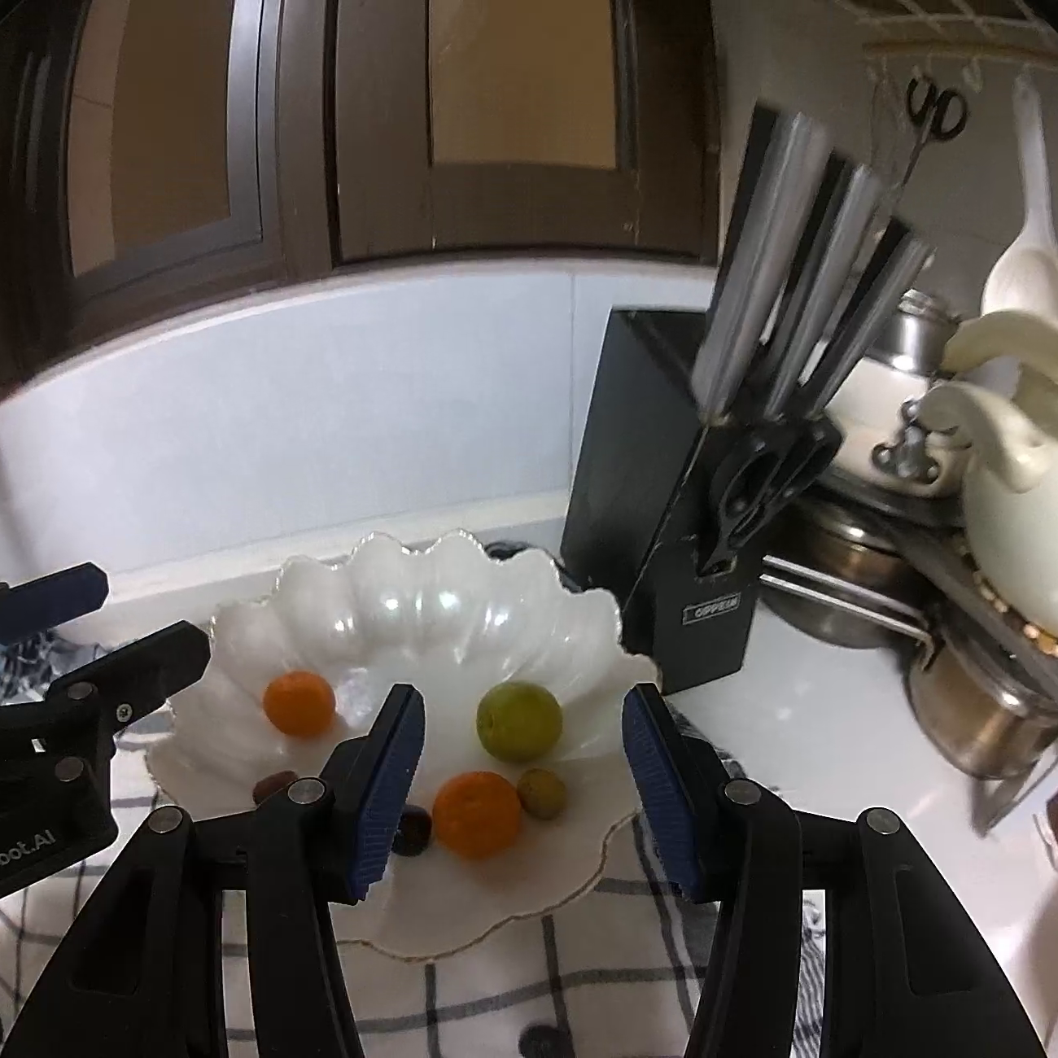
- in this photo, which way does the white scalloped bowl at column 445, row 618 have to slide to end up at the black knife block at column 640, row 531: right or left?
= right
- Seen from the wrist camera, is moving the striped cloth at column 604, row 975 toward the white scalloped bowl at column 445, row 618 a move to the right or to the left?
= left
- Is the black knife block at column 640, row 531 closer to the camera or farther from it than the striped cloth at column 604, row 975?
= farther
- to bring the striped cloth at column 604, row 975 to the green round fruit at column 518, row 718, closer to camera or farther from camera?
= farther
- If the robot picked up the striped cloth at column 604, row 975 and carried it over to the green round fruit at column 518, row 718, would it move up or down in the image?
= up
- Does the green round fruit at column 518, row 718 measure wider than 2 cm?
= yes
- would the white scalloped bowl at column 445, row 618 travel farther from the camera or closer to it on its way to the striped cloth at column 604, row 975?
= closer
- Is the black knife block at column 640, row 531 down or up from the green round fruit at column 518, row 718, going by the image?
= up
